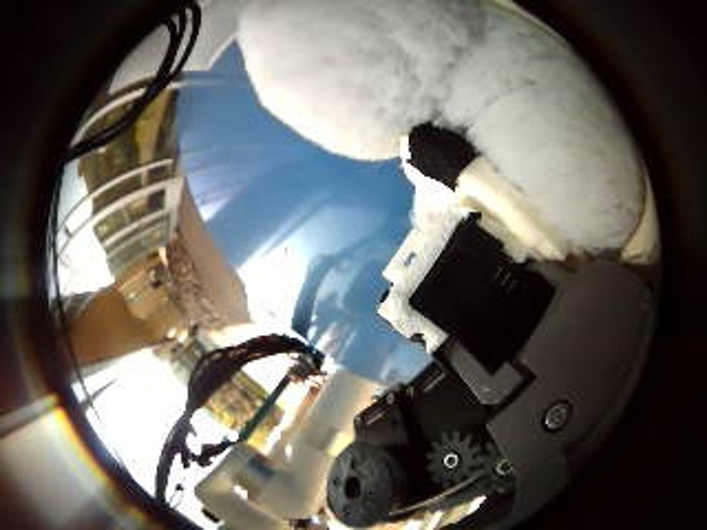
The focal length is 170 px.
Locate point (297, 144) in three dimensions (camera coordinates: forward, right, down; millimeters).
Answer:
(99, -39, -81)

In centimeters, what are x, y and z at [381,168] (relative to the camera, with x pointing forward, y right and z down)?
(8.9, 1.6, -5.3)

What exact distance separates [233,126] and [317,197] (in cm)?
12.3

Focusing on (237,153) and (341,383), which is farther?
(341,383)

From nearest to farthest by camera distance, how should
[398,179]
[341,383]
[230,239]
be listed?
[398,179] < [230,239] < [341,383]

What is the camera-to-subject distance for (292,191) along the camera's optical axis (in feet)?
0.39

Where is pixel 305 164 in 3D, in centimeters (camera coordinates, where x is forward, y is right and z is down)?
(10.5, -3.3, -6.7)

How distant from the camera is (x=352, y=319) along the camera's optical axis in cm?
16.1

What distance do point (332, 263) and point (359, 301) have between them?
41 mm

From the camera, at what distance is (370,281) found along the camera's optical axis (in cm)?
13.0

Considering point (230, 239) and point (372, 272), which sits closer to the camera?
point (372, 272)

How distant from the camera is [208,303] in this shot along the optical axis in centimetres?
325.0

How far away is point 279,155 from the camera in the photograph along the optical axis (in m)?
0.11

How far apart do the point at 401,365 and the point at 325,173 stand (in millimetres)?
204

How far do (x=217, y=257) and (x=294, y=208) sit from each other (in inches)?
91.25

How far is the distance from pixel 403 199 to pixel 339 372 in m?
0.32

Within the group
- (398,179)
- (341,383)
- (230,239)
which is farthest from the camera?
(341,383)

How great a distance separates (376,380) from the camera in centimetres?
21.1

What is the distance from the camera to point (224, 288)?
209.9 cm

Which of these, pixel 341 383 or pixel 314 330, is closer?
pixel 314 330

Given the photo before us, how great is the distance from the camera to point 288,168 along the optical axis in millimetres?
112

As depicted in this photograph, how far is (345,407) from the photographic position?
0.23 m

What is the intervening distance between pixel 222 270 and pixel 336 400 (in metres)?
2.34
